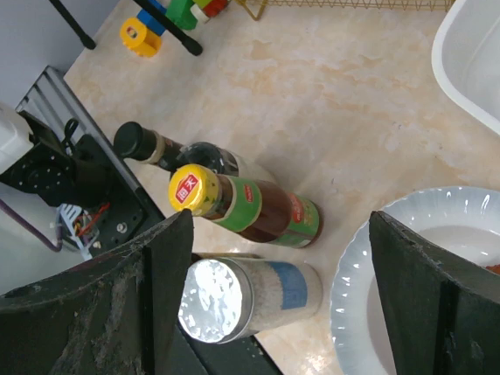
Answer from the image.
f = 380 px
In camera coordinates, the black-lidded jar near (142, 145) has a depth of 396 mm.
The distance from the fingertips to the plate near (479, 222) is 224 mm.
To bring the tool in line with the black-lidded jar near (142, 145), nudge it left.
